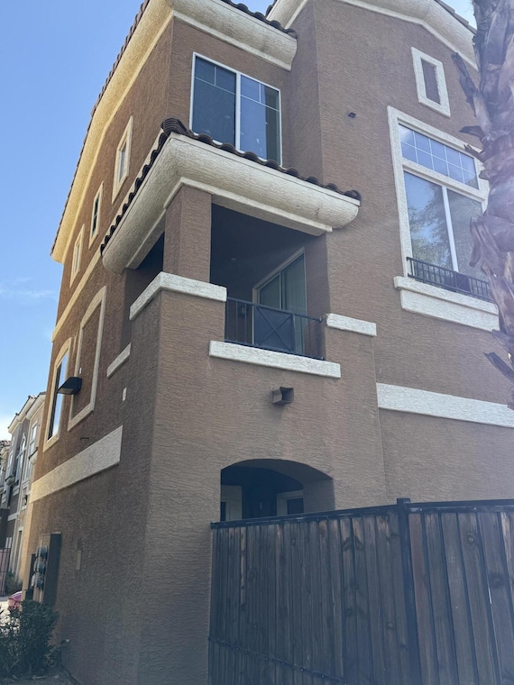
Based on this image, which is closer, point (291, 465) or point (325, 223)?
point (291, 465)

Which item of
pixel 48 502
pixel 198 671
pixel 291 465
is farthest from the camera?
pixel 48 502

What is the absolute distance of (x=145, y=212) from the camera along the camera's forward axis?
836cm

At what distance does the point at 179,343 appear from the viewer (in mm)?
6710

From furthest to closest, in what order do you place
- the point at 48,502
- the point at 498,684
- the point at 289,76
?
1. the point at 48,502
2. the point at 289,76
3. the point at 498,684

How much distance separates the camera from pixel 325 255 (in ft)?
28.0

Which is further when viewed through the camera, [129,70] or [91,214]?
[91,214]

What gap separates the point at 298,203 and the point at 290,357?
2408 millimetres

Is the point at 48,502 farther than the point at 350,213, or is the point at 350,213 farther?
the point at 48,502

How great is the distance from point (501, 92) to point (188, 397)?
4.32 meters

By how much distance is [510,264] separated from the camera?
12.2ft

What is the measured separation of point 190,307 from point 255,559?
3.10 meters

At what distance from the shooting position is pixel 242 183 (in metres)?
7.82

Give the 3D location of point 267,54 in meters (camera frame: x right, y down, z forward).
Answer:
(0.20, -5.61, 10.98)

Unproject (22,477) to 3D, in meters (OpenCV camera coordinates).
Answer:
(-12.02, 6.90, 28.49)

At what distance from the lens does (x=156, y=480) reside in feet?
20.0

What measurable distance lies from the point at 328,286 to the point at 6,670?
306 inches

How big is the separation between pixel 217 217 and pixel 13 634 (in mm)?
7517

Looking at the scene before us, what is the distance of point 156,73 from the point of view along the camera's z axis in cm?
1052

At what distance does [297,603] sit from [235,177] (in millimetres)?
5455

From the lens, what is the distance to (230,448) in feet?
21.7

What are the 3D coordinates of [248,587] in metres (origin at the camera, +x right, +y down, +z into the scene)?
(-0.08, 2.32, 5.30)

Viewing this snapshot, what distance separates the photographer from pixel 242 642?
522 centimetres
